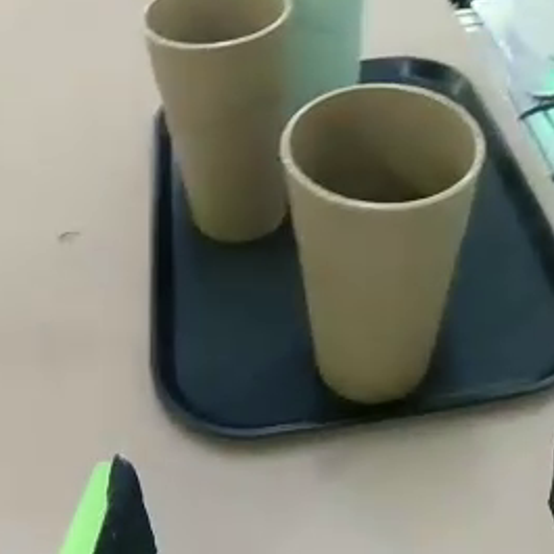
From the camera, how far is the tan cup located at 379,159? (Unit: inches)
14.7 inches.
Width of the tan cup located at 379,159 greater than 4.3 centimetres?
yes
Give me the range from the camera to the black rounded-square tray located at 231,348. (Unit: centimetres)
Roughly 44.8 centimetres.
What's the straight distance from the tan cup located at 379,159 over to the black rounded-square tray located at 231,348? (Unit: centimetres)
15.1 centimetres
